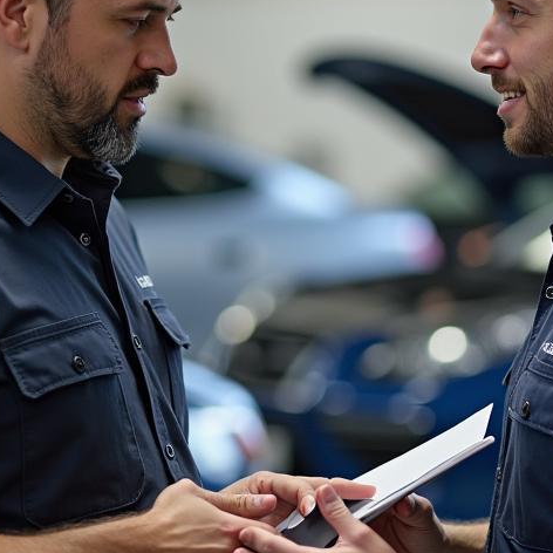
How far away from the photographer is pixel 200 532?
193cm

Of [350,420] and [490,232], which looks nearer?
[350,420]

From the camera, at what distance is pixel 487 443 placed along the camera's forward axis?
203 centimetres

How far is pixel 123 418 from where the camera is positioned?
2.07 meters

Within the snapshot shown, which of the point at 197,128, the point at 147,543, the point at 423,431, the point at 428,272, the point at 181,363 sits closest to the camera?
the point at 147,543

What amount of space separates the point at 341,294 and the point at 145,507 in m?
3.91

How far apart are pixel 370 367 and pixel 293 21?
385 inches

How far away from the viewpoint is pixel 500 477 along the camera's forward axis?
7.02 feet

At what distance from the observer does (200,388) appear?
401cm

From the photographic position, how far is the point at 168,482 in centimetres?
213

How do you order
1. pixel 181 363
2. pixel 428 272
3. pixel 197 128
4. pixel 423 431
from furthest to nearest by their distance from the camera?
1. pixel 197 128
2. pixel 428 272
3. pixel 423 431
4. pixel 181 363

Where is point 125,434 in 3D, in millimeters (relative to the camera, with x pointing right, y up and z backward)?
(-170, -177, -2061)

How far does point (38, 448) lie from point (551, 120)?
69 centimetres

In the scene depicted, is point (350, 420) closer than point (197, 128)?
Yes

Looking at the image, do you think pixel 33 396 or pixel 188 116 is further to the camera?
pixel 188 116

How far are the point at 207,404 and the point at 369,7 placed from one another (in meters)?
10.8

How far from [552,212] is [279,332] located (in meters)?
1.16

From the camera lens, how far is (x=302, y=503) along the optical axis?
2080 millimetres

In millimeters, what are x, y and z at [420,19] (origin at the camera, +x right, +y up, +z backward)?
(1121, 2008, -14197)

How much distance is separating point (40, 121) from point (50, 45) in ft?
0.31

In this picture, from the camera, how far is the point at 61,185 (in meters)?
2.10

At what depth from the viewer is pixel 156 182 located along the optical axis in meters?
8.15

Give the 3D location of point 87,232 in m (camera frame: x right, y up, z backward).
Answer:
(-0.22, 0.05, -2.16)
